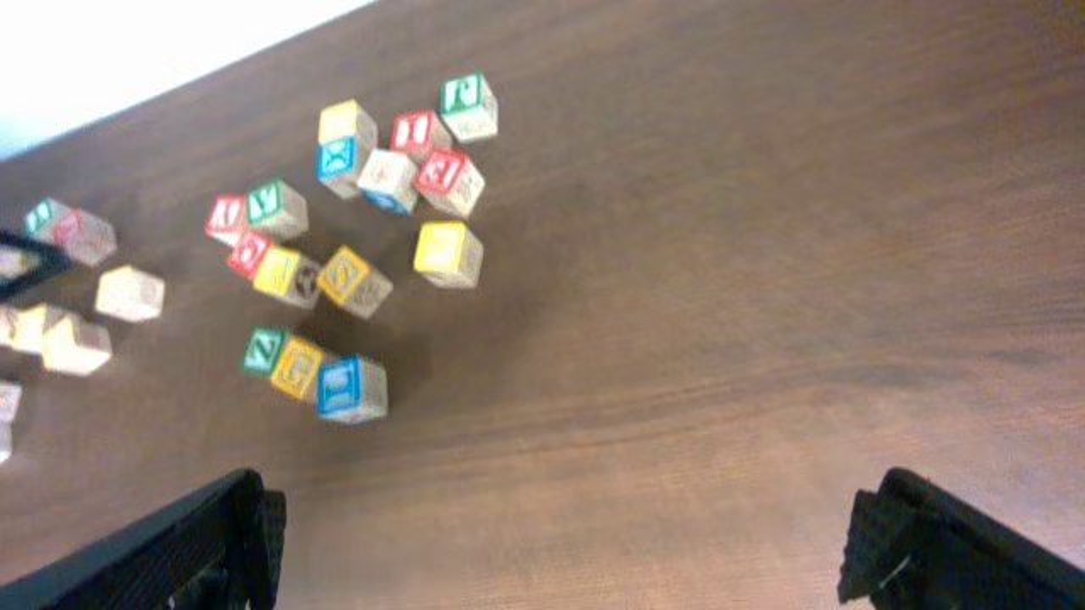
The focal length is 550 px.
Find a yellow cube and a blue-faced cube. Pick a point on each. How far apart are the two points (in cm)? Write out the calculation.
Yellow cube: at (450, 246), depth: about 33.9 cm
Blue-faced cube: at (351, 380), depth: about 33.0 cm
Gap across the image: about 10.0 cm
Depth gap = 33.9 - 33.0 = 0.9 cm
Total distance = sqrt(gap across the image^2 + depth gap^2) = sqrt(10.0^2 + 0.9^2) = 10.0 cm
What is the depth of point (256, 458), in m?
0.37
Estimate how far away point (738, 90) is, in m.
0.35
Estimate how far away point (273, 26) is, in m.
0.50
